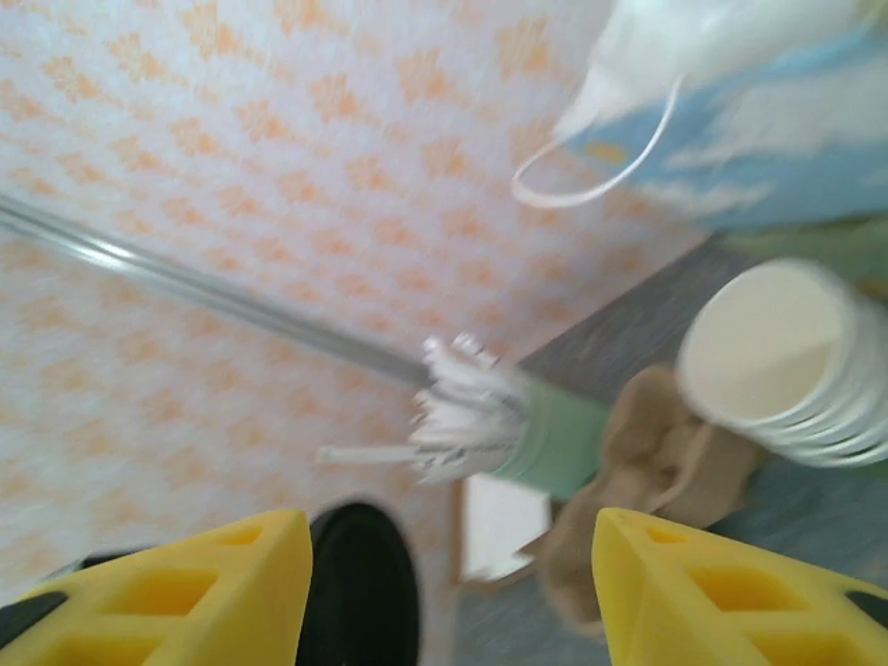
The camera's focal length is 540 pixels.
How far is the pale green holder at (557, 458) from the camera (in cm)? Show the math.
True span ~ 9.4 cm
Edge pixels: (539, 488), (574, 395)
Span in the image = sqrt((574 - 539)**2 + (488 - 395)**2) = 99 px
Distance from the camera = focal length * true span / span in the image = 540 * 9.4 / 99 = 51.3 cm
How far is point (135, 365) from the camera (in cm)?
75.4
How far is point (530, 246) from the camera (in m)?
0.66
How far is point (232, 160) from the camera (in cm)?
61.6
